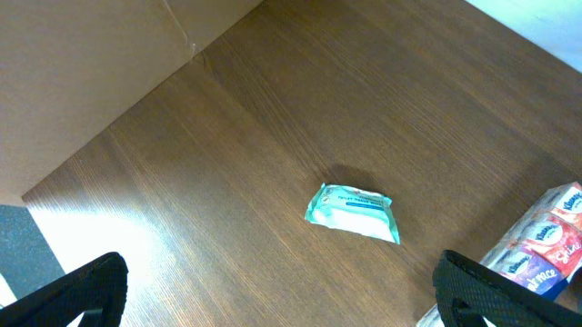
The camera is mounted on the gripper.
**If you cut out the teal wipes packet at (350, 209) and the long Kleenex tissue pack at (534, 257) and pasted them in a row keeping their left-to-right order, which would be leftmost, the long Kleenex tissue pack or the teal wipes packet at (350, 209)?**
the teal wipes packet

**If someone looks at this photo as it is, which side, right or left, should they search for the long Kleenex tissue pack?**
right

